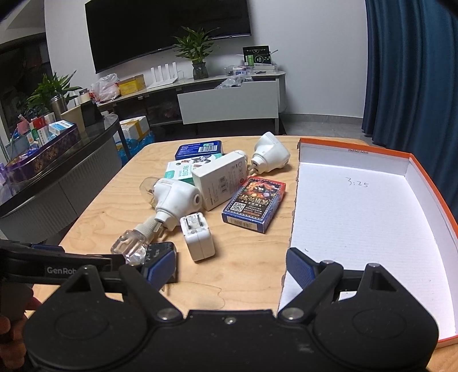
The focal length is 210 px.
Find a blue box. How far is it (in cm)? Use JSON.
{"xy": [198, 149], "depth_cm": 38.0}
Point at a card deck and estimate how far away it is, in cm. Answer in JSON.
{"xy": [254, 205], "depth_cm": 26.1}
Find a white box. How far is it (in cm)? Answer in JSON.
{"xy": [218, 178], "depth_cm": 27.5}
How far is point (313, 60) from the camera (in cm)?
121.6
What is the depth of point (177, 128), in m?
1.65
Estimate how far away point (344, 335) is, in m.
0.04
